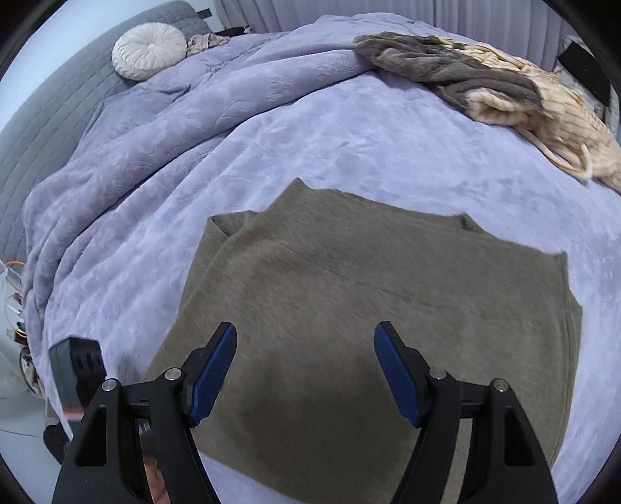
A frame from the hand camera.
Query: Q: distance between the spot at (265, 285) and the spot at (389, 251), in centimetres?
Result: 12
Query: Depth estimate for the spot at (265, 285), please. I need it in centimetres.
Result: 22
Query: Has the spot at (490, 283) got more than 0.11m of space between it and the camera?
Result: Yes.
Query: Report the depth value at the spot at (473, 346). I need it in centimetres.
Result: 16
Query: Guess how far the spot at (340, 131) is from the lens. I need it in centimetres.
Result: 28
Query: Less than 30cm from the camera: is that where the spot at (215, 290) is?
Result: Yes.
